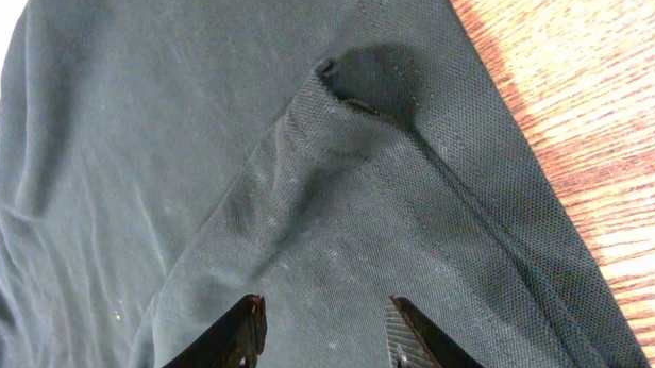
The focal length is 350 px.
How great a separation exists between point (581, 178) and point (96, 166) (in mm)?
242

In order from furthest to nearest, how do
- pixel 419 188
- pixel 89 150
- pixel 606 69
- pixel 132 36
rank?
1. pixel 89 150
2. pixel 132 36
3. pixel 419 188
4. pixel 606 69

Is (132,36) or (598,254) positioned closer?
(598,254)

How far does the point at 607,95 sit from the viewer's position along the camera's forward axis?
0.083 metres

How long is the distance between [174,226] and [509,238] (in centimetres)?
16.2

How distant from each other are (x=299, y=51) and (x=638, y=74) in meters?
0.094

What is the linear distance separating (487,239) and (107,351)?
325 mm

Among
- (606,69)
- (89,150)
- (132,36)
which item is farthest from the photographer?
(89,150)

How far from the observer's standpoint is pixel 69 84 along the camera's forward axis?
0.653ft

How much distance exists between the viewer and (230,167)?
15.3cm

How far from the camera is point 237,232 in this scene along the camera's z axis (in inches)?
6.16

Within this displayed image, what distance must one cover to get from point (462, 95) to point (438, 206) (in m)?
0.036

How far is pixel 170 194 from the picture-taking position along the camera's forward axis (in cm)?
18.1

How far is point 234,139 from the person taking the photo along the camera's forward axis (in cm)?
14.7

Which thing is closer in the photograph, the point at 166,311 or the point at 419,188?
the point at 419,188

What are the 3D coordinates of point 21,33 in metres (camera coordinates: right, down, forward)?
(-0.188, -0.093, 0.210)

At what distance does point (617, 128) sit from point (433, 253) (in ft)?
0.201

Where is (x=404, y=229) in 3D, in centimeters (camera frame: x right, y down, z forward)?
(2.7, 1.6, 12.0)

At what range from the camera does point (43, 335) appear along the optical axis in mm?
370

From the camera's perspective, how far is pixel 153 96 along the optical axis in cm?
16.5

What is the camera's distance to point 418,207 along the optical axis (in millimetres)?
116

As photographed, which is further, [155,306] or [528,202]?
[155,306]

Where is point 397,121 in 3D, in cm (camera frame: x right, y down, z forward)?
(2.2, -2.0, 11.0)
